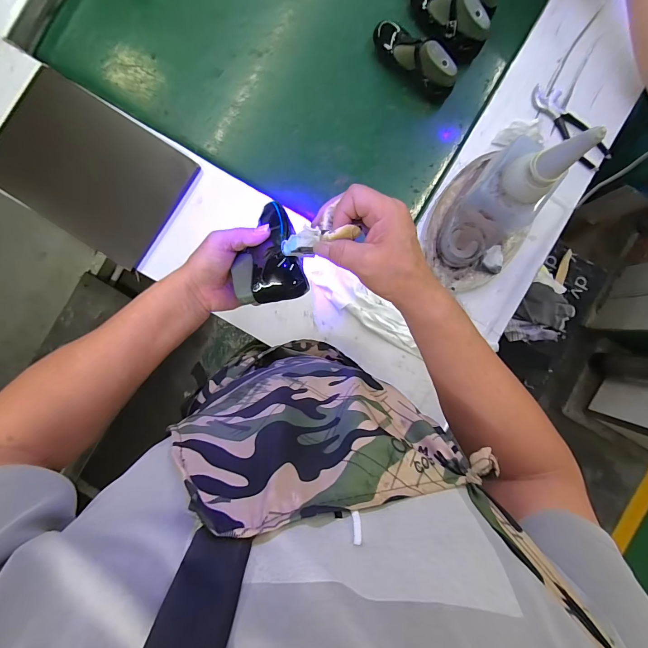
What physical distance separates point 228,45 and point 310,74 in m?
0.171

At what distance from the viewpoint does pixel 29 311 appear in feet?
4.872

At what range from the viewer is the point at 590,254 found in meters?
1.397

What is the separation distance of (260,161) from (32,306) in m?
1.426

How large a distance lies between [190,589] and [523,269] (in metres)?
0.715

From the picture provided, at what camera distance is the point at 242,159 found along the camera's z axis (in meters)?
0.696

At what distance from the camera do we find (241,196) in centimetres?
65.3

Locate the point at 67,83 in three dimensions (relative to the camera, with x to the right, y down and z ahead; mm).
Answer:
(-473, -443, 614)

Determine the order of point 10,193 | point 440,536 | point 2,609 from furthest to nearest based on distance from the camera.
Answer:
point 10,193 → point 440,536 → point 2,609

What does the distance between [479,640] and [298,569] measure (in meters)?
0.083

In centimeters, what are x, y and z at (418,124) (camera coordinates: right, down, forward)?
(19.8, -41.6, 69.6)

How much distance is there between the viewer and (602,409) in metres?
1.353

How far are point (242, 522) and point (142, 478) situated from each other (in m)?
0.081

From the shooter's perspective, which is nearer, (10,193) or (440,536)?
(440,536)

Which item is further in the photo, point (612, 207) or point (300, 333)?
point (612, 207)

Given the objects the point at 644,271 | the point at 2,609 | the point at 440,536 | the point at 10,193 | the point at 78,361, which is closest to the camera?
the point at 2,609

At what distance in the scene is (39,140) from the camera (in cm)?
62.7

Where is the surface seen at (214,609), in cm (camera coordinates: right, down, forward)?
(-4.5, 11.6, 13.6)

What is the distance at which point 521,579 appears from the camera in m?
0.178

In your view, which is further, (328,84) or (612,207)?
(612,207)

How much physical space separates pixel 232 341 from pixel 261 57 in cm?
99.6

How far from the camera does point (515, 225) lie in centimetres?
55.5

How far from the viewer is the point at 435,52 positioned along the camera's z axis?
2.026 ft
